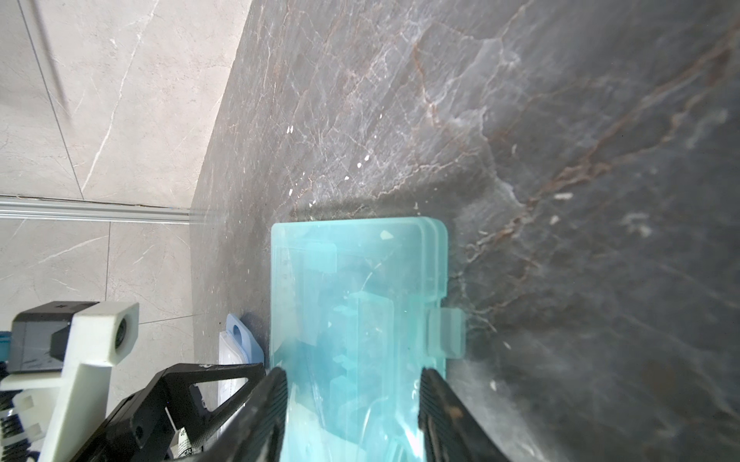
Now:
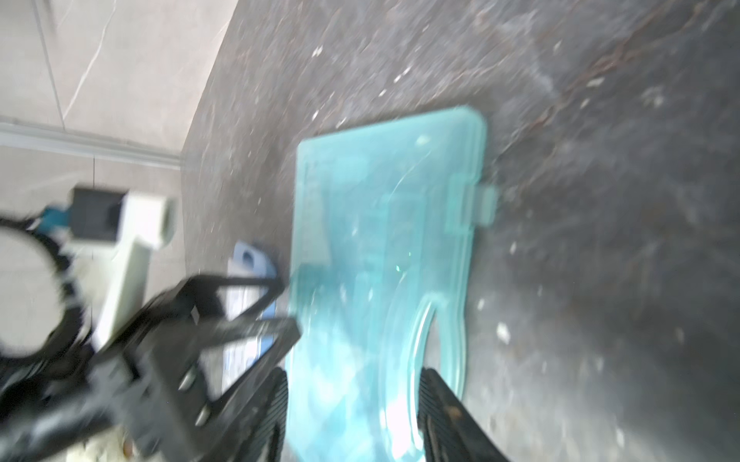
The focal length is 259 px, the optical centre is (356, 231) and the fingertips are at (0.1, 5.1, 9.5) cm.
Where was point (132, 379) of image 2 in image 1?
out of view
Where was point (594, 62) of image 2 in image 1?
[559, 172]
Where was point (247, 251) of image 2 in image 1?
[236, 325]
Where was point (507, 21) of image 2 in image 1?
[458, 115]
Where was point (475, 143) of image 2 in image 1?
[436, 256]
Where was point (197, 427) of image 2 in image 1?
out of view
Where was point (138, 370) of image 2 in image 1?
out of view
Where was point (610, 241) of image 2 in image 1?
[613, 408]
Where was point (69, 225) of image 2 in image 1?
[9, 359]
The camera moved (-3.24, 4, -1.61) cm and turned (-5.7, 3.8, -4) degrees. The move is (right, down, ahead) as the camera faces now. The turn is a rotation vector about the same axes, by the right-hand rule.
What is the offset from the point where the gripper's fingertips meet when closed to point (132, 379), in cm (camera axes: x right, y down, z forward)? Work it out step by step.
In image 1: out of view, so can't triangulate
Estimated depth ≈ 13.4 cm
Right of the camera ≈ -11.6 cm
Down from the camera ≈ 7.2 cm
Offset = (right, down, depth) - fingertips = (-11.6, 7.2, 13.4) - (0.1, 5.1, 9.5) = (-11.7, 2.1, 3.9) cm
If I closed now, would that point be between the fingertips? no
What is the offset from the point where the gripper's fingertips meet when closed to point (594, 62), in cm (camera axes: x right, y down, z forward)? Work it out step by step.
In image 1: (559, 172)
Lens distortion: small
With the camera's turn undone = (559, 172) rotated by (5.7, -3.8, 4) degrees = (541, 161)
Parallax in y = 161 - 62 = 99 px
Pixels from centre = 161 - 231 = -70 px
Depth = (focal length × move down - pixels from centre × move ahead) / parallax = (259 × 4 - (-70) × (-1.61)) / 99 = (1036 - 112.7) / 99 = 923.3 / 99 = 9.3 cm
Right of the camera ≈ 8.5 cm
Down from the camera ≈ -5.7 cm
Offset = (right, down, depth) - fingertips = (8.5, -5.7, 9.3) - (0.1, 5.1, 9.5) = (8.4, -10.8, -0.2) cm
If I closed now, would that point be between the fingertips? no
